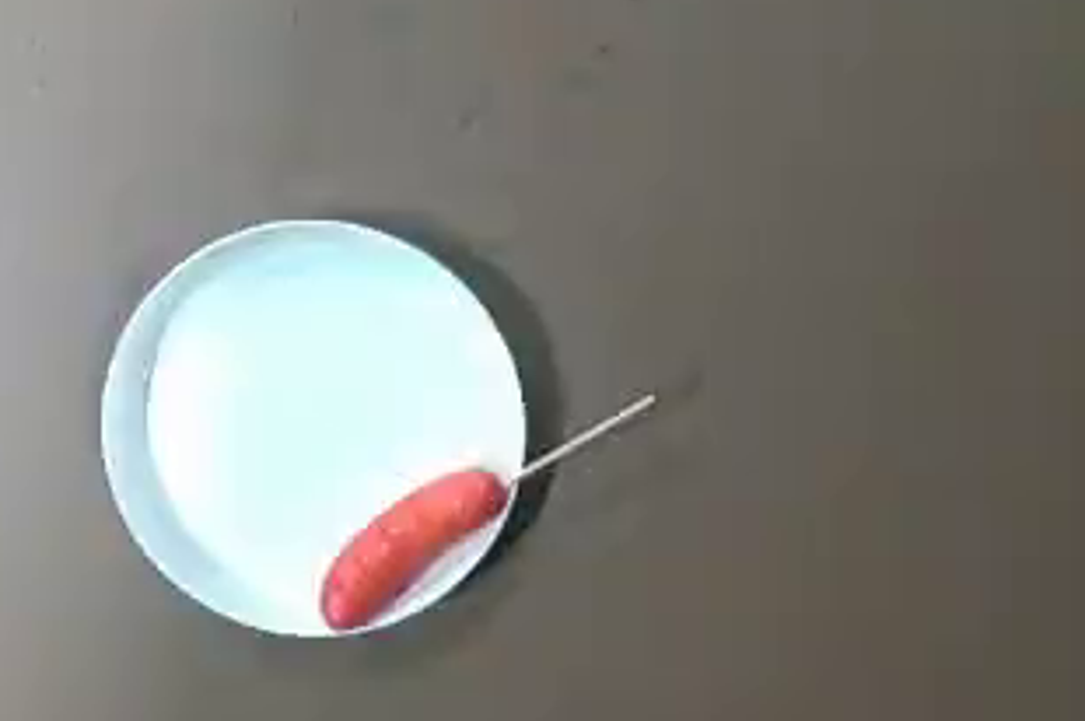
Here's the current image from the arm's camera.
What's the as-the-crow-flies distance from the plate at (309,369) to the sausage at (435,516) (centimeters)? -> About 8.4 cm
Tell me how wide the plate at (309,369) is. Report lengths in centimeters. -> About 18.1 cm
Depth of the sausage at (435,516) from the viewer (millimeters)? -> About 576 mm
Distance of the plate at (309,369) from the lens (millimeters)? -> About 593 mm
